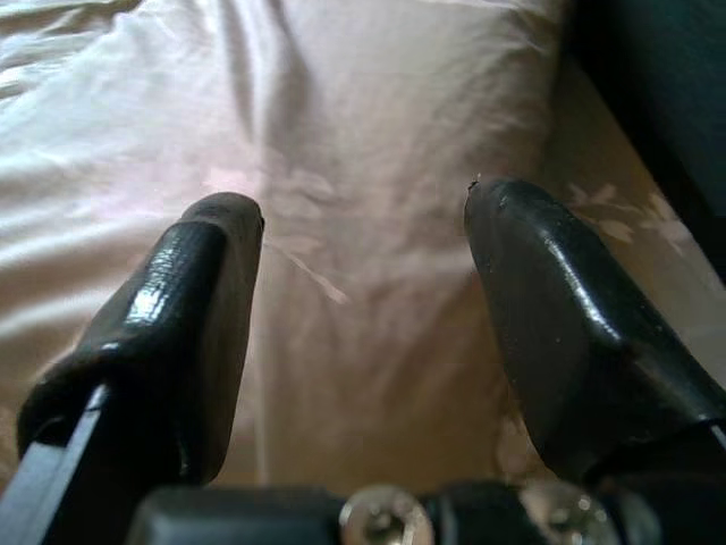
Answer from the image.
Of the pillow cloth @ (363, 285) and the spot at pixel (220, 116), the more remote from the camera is the spot at pixel (220, 116).
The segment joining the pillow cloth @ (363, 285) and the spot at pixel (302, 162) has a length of 7.4 cm.
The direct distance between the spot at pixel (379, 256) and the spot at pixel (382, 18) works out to 18.2 cm.
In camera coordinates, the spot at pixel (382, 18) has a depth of 28.1 cm.
